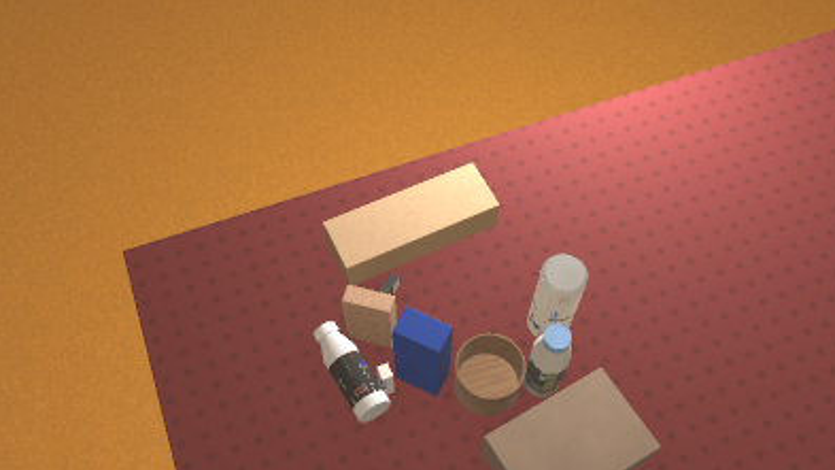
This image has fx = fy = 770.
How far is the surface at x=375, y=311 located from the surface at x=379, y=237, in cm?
13.7 cm
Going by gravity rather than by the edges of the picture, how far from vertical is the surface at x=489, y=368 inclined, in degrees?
89 degrees
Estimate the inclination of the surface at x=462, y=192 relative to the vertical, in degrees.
90 degrees
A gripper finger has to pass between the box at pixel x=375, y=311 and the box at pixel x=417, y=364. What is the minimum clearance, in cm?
2.2 cm
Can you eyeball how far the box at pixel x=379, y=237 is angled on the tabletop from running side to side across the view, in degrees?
26 degrees
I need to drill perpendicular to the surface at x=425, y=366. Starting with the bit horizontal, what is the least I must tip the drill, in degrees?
0 degrees
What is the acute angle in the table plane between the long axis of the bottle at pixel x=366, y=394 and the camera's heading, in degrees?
31 degrees
